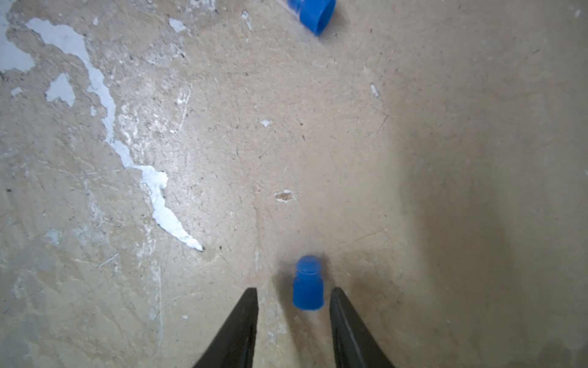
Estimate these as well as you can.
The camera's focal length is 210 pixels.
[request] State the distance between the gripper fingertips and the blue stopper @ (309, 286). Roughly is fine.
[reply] It measures 0.01 metres.
